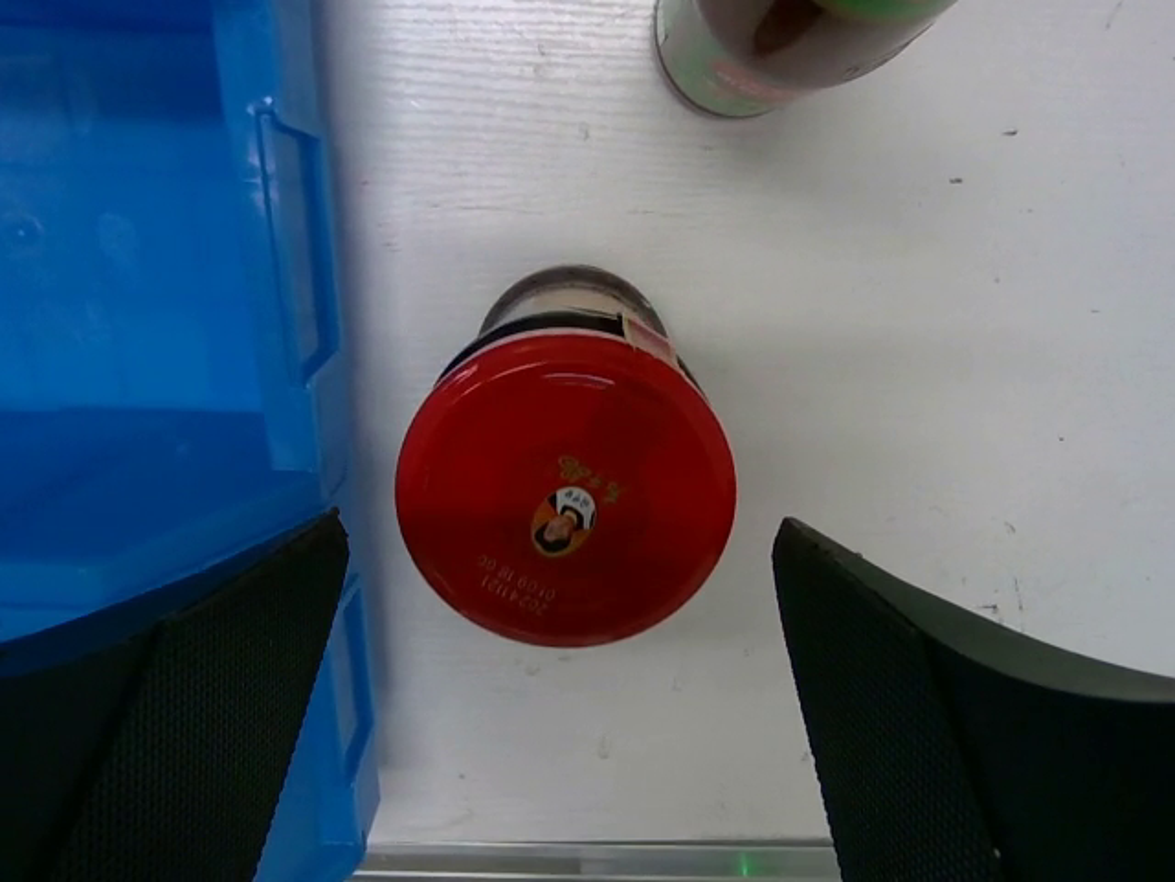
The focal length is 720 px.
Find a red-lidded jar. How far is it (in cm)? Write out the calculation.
Location: (564, 473)
Edges: (412, 554), (698, 388)
Span in the image = sqrt((698 - 412)^2 + (554 - 388)^2) = 331 px
Real span ≈ 6.3 cm
Depth = focal length * real span / span in the image = 720 * 6.3 / 331 = 13.7 cm
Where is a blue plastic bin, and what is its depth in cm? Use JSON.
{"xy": [173, 377], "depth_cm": 26.0}
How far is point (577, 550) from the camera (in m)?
0.140
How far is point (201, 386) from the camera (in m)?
0.261
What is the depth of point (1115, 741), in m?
0.053
